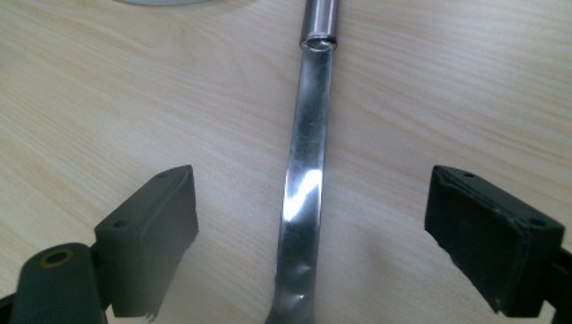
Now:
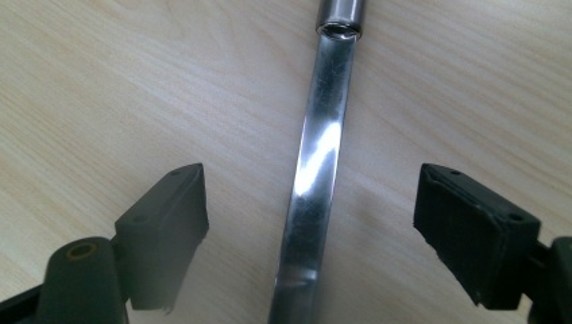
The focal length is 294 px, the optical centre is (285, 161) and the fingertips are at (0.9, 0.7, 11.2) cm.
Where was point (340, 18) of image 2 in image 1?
[319, 33]
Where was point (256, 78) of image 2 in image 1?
[254, 87]
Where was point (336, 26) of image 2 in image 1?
[316, 38]
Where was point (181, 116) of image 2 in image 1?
[191, 120]
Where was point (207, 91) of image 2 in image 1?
[213, 99]
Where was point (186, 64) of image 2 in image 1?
[196, 81]
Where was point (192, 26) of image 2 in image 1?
[201, 55]
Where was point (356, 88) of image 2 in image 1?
[338, 87]
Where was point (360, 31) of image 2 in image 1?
[336, 43]
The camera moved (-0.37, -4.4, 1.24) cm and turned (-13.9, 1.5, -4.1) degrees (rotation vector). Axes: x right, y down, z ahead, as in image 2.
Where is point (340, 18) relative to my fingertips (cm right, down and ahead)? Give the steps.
In image 1: (319, 33)
Lens distortion: small
Corrected for the turn = (319, 33) rotated by (13.9, -1.5, 4.1) degrees = (329, -60)
Shift in y = -60 − 18 = -78 px
Pixels from centre = -60 − 161 = -221 px
Depth = (focal length × move down − pixels from centre × move ahead) / shift = (294 × (-4.4) − (-221) × 1.24) / (-78) = (-1293.6 − (-274.04)) / (-78) = -1019.56 / (-78) = 13.1 cm
Right of the camera = (x − centre x) × depth / focal length = (340 − 285) × 13.1 / 294 = 2.5 cm
Down from the camera = (y − centre y) × depth / focal length = (18 − 161) × 13.1 / 294 = -6.4 cm
Offset = (right, down, depth) − fingertips = (2.5, -6.4, 13.1) − (0.9, 0.7, 11.2) = (1.6, -7.1, 1.9) cm
Between the fingers? no
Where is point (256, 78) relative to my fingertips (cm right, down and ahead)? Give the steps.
In image 1: (254, 87)
Lens distortion: small
Corrected for the turn = (254, 87) rotated by (13.9, -1.5, 4.1) degrees = (251, 2)
Shift in y = 2 − 78 = -76 px
Pixels from centre = 2 − 161 = -159 px
Depth = (focal length × move down − pixels from centre × move ahead) / shift = (294 × (-4.4) − (-159) × 1.24) / (-76) = (-1293.6 − (-197.16)) / (-76) = -1096.44 / (-76) = 14.4 cm
Right of the camera = (x − centre x) × depth / focal length = (256 − 285) × 14.4 / 294 = -1.4 cm
Down from the camera = (y − centre y) × depth / focal length = (78 − 161) × 14.4 / 294 = -4.1 cm
Offset = (right, down, depth) − fingertips = (-1.4, -4.1, 14.4) − (0.9, 0.7, 11.2) = (-2.3, -4.8, 3.2) cm
Between the fingers? no
